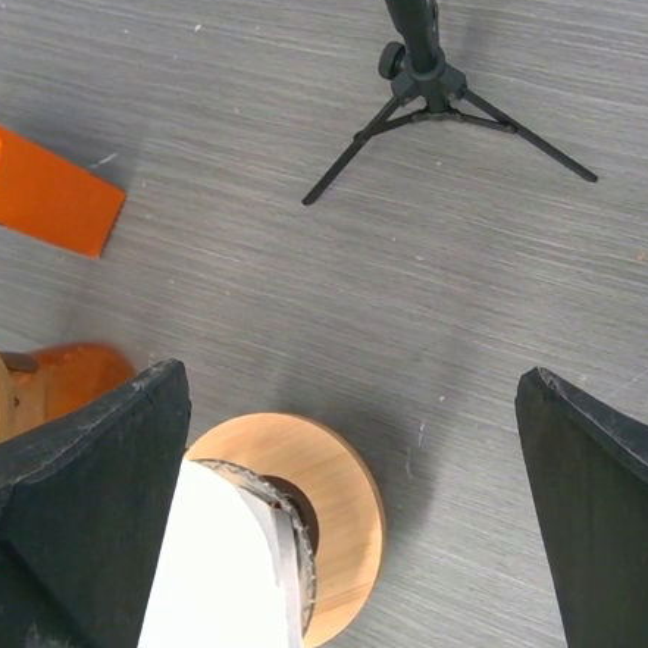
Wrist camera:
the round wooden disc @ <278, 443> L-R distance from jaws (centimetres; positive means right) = -4
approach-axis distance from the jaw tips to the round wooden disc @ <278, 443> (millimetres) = 73
